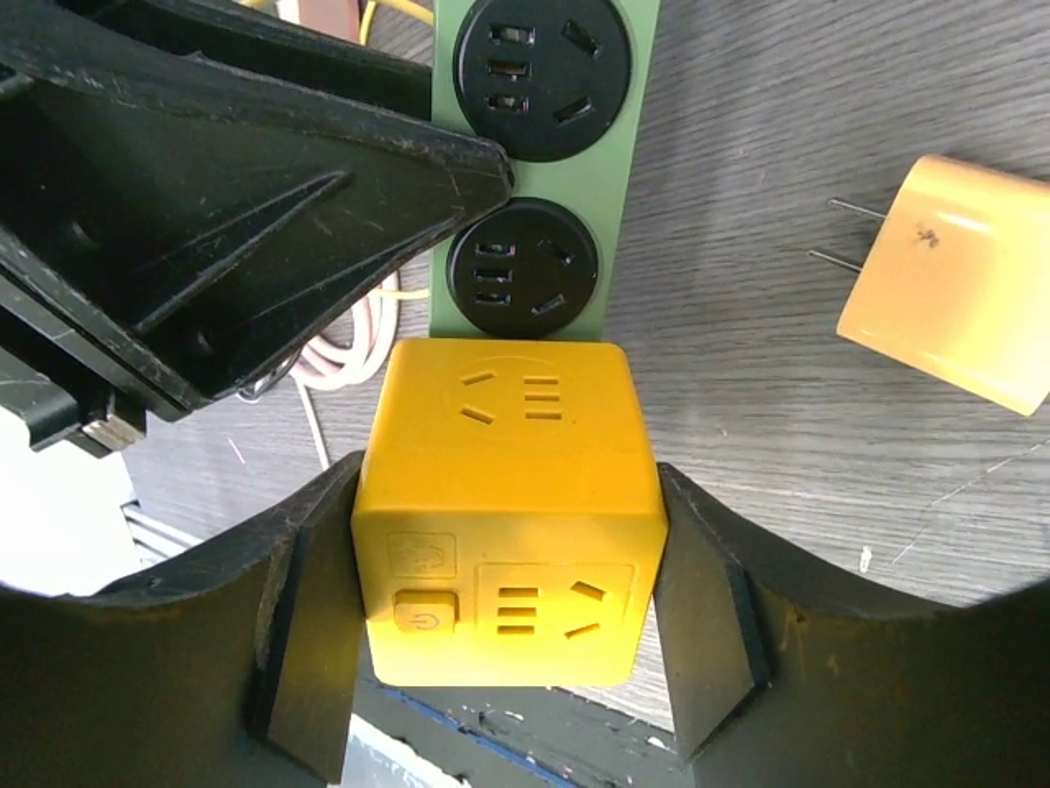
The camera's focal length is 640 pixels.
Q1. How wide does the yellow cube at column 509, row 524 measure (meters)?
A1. Approx. 0.056 m

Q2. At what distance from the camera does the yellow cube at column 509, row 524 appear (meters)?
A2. Approx. 0.116 m

